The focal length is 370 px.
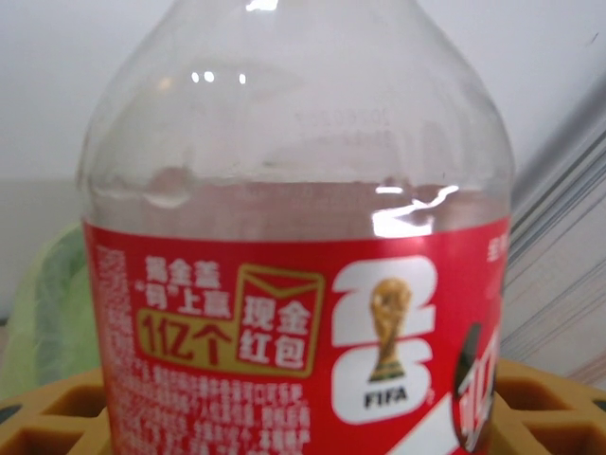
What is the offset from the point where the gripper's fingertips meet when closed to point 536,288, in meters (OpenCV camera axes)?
(0.452, 0.087, 0.604)

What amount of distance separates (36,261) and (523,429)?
24.5 cm

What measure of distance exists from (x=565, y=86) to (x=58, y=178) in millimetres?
725

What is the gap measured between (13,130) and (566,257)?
82.0cm

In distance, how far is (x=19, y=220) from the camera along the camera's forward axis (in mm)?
402

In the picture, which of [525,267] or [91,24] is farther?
[525,267]

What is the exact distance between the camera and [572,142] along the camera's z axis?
25.37 inches

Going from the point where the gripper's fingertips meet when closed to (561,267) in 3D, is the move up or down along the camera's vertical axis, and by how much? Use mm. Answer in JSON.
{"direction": "down", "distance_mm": 43}

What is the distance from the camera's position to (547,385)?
0.065 meters

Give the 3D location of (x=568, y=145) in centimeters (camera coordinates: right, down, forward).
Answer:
(47.9, -14.1, 64.9)

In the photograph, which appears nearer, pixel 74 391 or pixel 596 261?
pixel 74 391

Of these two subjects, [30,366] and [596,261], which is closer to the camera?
[30,366]

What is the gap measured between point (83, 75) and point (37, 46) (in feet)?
0.121

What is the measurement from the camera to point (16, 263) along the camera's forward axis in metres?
0.440

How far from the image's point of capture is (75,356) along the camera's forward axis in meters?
0.195

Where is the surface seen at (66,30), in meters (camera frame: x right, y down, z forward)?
(-0.190, -0.158, 0.298)

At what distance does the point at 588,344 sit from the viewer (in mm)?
625

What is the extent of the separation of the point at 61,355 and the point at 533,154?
2.550ft

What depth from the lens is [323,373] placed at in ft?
0.150

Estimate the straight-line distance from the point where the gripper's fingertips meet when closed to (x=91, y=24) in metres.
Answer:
0.335

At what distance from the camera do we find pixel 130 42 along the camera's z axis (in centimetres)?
32.0

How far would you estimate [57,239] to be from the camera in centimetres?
22.7

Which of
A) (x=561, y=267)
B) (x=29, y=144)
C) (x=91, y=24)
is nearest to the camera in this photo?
(x=91, y=24)

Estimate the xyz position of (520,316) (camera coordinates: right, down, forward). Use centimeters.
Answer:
(43.8, 18.0, 72.4)

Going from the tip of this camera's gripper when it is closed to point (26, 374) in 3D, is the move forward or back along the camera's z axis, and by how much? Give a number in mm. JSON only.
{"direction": "forward", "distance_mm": 80}

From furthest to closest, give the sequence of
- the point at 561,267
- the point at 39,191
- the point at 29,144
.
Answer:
the point at 561,267
the point at 39,191
the point at 29,144

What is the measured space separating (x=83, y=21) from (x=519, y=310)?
819 millimetres
